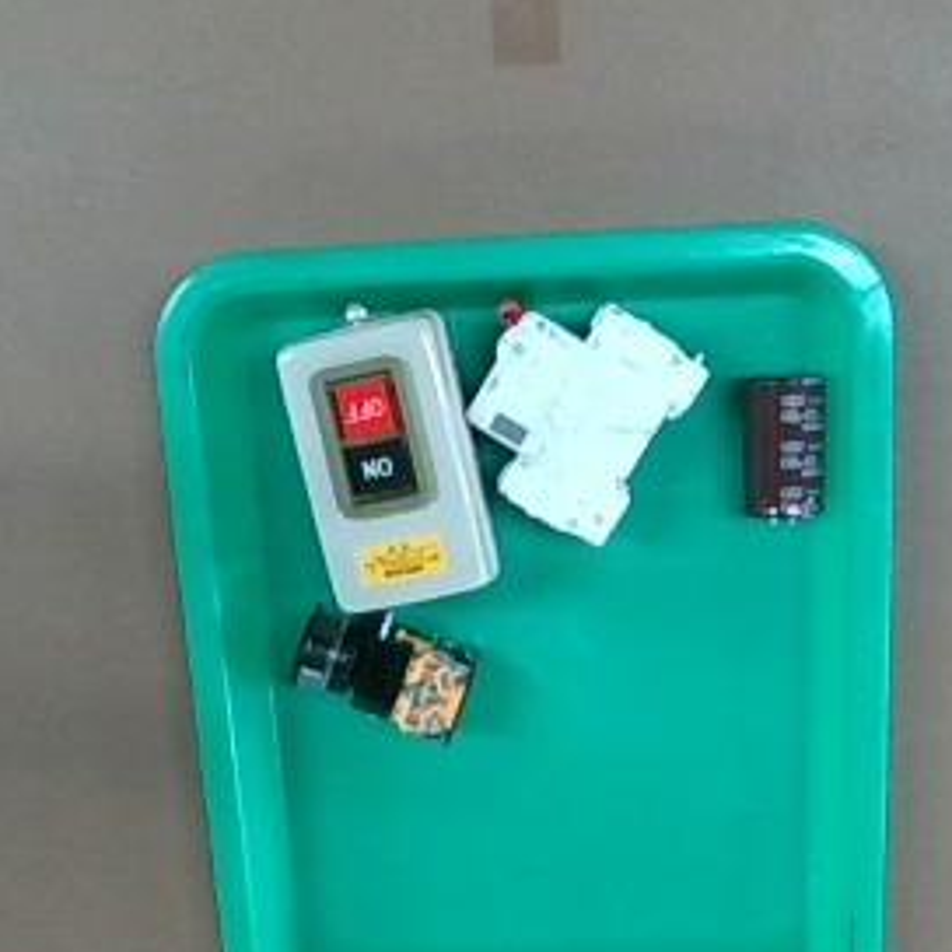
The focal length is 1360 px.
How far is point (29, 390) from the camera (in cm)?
52.1
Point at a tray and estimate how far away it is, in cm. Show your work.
Location: (621, 883)
Opposite edges: (189, 670), (888, 646)
Span in the image = sqrt((888 - 189)^2 + (670 - 646)^2) = 699 px
Actual span ≈ 26.3 cm
Distance = focal length * actual span / span in the image = 1360 * 26.3 / 699 = 51.2 cm
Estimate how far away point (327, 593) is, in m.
0.53
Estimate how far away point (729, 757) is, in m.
0.54
